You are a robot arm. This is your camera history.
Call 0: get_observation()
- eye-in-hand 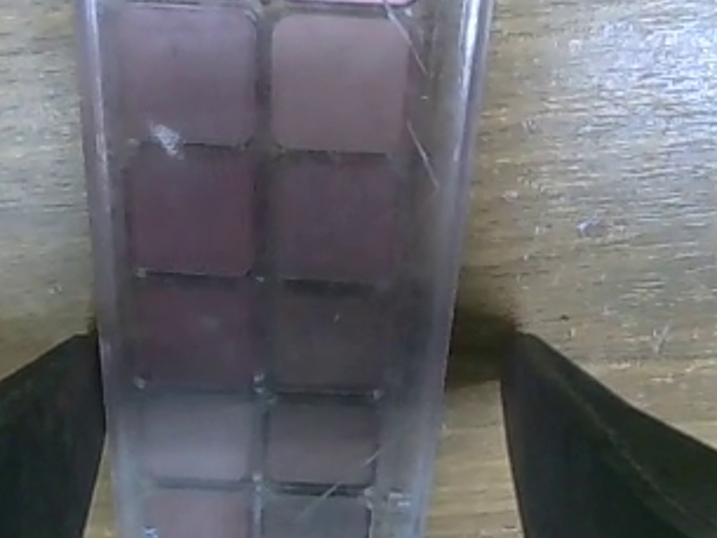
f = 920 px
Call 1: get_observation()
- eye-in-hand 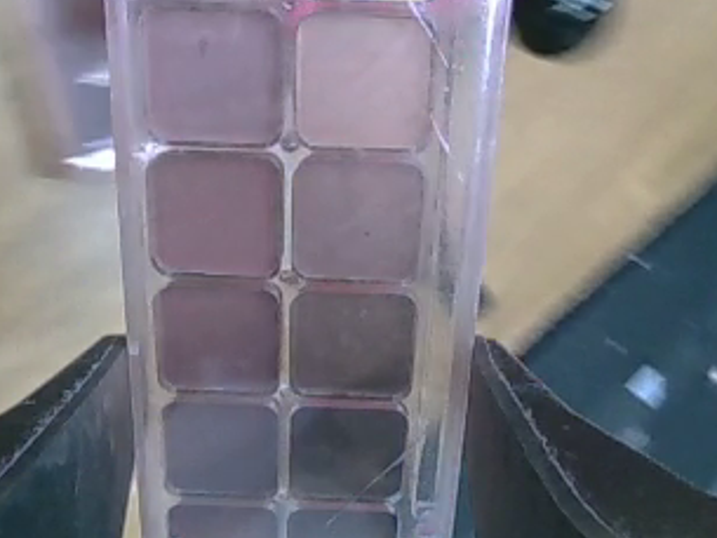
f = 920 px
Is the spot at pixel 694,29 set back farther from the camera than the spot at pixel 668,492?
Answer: Yes
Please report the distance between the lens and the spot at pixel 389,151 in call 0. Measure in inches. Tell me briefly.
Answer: Estimated at 5.1 inches.
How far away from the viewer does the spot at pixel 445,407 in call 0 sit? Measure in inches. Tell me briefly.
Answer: I'd say 6.2 inches.
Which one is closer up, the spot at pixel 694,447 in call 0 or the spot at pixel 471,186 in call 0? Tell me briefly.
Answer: The spot at pixel 694,447 in call 0 is nearer the lens.
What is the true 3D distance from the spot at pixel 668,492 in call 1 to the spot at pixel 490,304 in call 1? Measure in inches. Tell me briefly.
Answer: That's roughly 10.2 inches.
